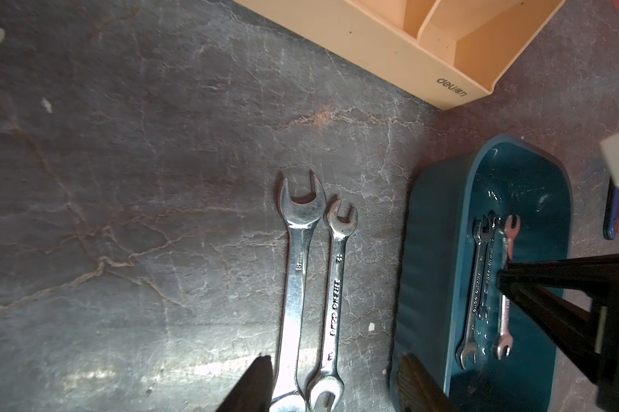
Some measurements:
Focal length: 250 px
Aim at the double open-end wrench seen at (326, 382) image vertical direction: down
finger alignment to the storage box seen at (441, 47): right 9.6 centimetres, up 11.7 centimetres
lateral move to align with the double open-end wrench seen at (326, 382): left 0.6 centimetres
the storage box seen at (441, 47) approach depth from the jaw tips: 20.7 centimetres
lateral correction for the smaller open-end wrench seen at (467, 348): right
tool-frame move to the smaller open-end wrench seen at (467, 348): right 14.1 centimetres, down 14.6 centimetres, forward 12.3 centimetres
